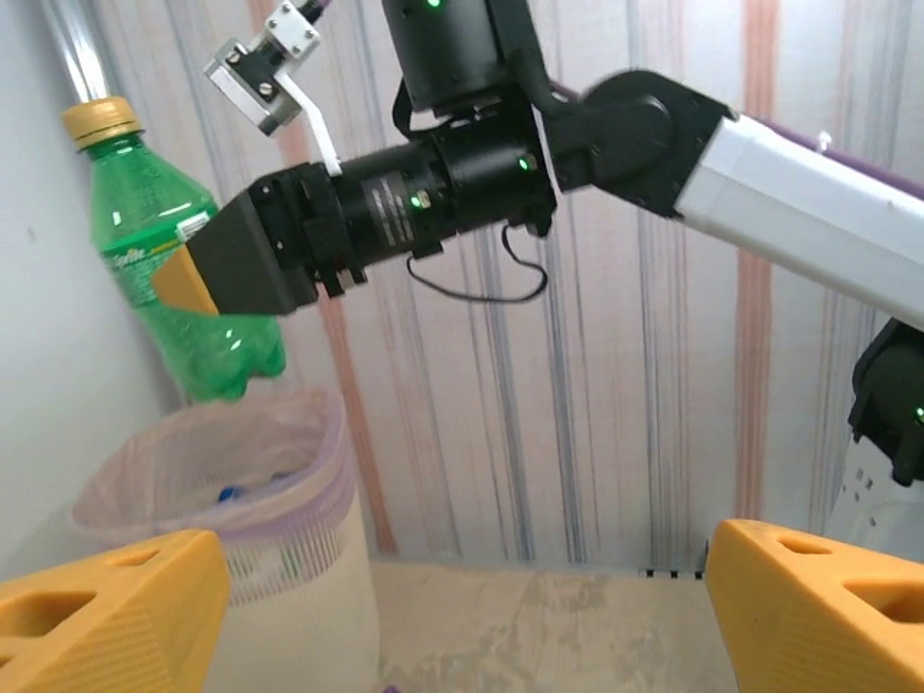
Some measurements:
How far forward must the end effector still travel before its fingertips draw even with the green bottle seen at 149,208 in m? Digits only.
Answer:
0.203
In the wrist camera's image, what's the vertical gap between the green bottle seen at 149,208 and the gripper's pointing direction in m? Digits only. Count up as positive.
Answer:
0.011
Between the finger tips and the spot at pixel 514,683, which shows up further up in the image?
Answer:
the finger tips
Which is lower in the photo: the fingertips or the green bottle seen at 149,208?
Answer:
the fingertips
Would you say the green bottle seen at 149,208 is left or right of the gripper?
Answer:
left
